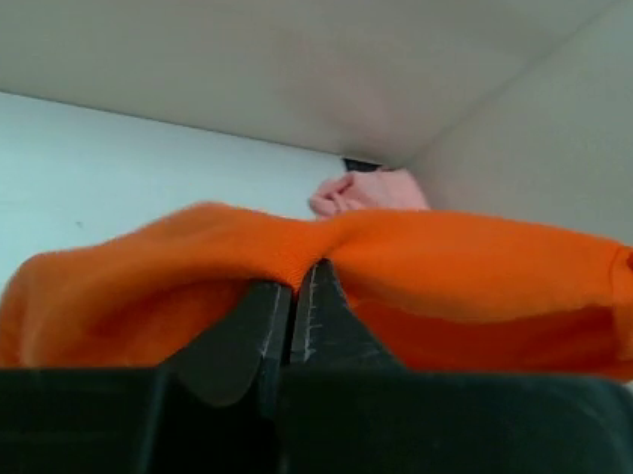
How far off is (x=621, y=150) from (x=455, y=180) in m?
0.29

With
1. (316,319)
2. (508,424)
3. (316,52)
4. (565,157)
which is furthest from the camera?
(565,157)

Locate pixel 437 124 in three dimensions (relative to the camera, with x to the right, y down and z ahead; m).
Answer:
(0.215, -0.200, 1.042)

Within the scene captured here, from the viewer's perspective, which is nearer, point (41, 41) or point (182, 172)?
point (41, 41)

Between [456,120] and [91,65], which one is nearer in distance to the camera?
[91,65]

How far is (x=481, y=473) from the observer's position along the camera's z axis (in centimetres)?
3.1

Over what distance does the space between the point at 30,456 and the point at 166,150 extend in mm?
803

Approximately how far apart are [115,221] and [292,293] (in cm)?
63.0

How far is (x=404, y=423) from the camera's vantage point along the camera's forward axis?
0.03 meters

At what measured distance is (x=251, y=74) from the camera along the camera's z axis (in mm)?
787

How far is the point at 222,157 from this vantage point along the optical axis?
865 mm

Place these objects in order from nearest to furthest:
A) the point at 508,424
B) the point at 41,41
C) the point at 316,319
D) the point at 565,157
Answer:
1. the point at 508,424
2. the point at 316,319
3. the point at 41,41
4. the point at 565,157

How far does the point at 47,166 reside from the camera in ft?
2.23

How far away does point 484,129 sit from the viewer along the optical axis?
40.44 inches

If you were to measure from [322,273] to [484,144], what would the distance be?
3.148 feet

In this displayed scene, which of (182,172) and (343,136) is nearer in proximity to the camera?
(182,172)

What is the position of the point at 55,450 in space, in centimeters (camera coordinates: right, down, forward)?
(-1.4, 1.1, 3.2)

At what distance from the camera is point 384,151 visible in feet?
3.55

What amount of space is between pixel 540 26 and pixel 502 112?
172mm

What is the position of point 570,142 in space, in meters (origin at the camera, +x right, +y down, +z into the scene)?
(0.397, -0.148, 0.914)

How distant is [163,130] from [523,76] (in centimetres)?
59.1

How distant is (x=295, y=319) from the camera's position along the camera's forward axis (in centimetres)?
10.5

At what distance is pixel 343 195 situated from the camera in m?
0.95
